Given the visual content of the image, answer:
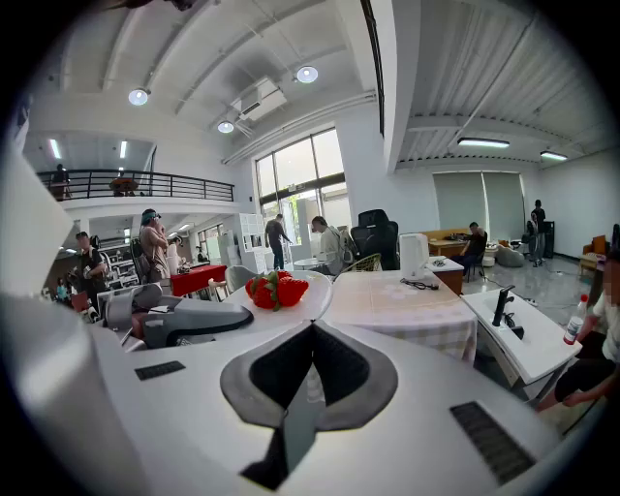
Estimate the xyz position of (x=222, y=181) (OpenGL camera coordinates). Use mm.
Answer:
(-3686, 2759, -5106)

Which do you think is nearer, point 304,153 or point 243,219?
point 243,219

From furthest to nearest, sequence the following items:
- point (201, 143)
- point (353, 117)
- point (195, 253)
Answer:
point (195, 253), point (201, 143), point (353, 117)

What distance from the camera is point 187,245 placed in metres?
5.735

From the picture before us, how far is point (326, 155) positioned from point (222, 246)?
200.45 inches

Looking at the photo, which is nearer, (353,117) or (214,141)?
(353,117)

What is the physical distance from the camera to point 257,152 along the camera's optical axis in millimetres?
4961

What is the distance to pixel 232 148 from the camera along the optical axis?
505.1 centimetres

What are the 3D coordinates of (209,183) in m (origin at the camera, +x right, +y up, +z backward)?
(-3.930, 2.508, -4.636)

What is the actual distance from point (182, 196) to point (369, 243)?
225.49 inches

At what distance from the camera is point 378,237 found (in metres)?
1.496

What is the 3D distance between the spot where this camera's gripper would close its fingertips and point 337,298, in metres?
0.631

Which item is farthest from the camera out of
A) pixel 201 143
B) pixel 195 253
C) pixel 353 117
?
pixel 195 253

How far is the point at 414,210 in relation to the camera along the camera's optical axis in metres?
3.423

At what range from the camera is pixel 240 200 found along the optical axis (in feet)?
17.825

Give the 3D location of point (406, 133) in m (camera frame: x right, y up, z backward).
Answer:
(1.767, 2.188, -2.040)

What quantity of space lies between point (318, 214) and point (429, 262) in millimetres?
3235

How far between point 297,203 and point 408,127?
9.104 ft

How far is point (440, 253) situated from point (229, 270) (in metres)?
3.898

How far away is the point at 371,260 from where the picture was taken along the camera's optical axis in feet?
5.067

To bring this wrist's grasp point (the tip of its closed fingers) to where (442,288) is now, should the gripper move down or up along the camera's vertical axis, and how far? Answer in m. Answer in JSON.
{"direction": "down", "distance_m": 0.138}

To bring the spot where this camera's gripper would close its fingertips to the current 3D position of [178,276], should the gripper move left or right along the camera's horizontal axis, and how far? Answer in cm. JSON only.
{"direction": "left", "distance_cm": 149.3}

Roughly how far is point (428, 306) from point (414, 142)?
354.8 cm

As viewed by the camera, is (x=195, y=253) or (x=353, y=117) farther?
(x=195, y=253)

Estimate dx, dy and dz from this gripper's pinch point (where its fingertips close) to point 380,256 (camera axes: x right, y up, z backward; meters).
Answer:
(0.662, -0.016, -1.235)

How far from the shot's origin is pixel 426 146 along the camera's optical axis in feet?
7.898

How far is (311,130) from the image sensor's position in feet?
13.719
